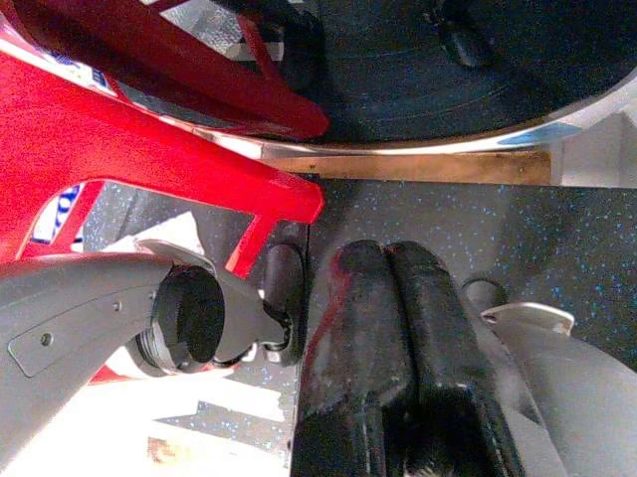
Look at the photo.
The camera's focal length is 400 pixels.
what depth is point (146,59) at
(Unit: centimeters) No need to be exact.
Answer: 33 centimetres
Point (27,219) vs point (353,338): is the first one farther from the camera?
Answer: yep
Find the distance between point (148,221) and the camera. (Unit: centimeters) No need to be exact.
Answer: 71 centimetres
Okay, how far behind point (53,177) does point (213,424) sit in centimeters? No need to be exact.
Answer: 38 centimetres
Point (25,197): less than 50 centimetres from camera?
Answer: yep
